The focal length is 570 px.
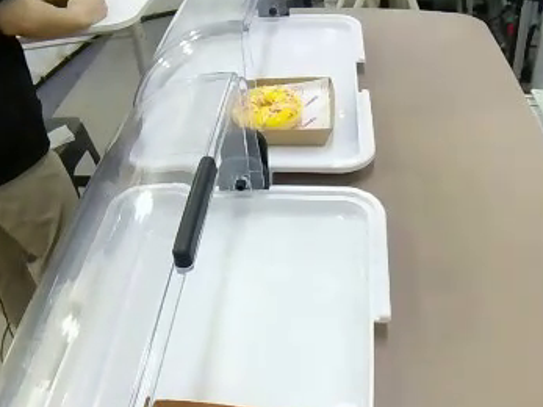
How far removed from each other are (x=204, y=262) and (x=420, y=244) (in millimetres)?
229

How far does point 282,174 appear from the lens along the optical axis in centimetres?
68.8

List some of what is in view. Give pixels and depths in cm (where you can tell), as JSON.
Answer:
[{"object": "yellow-glazed donut", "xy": [273, 107], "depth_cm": 73.1}, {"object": "clear lid", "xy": [132, 284]}]

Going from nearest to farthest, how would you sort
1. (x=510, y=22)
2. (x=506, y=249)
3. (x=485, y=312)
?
(x=485, y=312), (x=506, y=249), (x=510, y=22)

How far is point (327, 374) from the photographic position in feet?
1.541

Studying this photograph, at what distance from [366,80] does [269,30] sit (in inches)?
8.77

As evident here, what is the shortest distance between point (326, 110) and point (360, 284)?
0.979 feet

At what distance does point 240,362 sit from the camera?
485 millimetres

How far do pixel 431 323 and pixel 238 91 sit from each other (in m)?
0.279

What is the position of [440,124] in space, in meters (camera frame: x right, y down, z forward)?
(0.234, -0.113, 0.761)

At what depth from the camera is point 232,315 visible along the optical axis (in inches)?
20.69

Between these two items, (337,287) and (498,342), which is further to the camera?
(337,287)

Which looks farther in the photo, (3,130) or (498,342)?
(3,130)

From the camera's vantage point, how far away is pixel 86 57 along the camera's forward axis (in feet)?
9.846

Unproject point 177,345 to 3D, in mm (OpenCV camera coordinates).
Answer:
(-86, 128, 501)

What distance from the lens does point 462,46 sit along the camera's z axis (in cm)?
94.5

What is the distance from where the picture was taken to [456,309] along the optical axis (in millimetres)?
525

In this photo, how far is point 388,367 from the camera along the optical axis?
48.0 centimetres
